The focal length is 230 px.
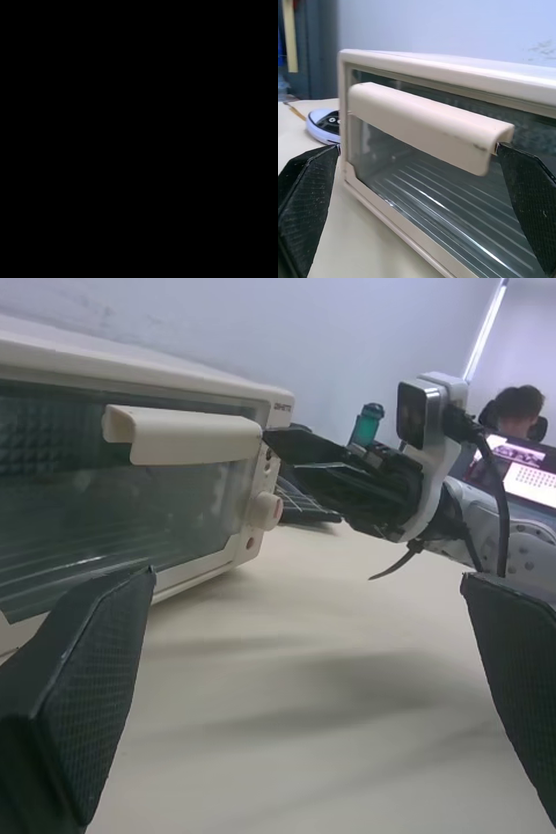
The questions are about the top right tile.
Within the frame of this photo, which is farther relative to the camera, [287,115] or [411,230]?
[287,115]

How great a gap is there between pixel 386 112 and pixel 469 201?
0.142 metres

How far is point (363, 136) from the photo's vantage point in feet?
0.912

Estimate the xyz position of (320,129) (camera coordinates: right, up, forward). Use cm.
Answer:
(-19.9, 2.0, 46.0)

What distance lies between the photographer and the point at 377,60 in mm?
202

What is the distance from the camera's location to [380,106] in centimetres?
16.1

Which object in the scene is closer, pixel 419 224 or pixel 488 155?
pixel 488 155

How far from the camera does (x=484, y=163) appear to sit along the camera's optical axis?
109mm

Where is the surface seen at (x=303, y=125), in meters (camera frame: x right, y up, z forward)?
(-0.285, 0.034, 0.562)

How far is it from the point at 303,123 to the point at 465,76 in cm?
53.0

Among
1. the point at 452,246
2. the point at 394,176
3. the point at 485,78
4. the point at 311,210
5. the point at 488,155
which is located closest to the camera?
the point at 311,210

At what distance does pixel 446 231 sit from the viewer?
0.718 ft

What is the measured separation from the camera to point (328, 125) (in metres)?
0.474

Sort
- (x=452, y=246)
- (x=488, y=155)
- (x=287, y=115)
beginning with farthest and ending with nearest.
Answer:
(x=287, y=115)
(x=452, y=246)
(x=488, y=155)

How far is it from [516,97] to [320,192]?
11.4cm

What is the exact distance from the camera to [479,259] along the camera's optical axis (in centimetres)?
19.3

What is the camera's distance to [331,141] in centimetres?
45.6

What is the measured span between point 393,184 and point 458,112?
175 mm

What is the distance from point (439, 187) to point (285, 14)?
101.9cm

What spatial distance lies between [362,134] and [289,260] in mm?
223

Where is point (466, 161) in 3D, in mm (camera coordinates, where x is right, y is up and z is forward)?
(25, -11, 116)

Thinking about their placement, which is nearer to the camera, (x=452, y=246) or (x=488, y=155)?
(x=488, y=155)

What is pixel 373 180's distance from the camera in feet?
0.926
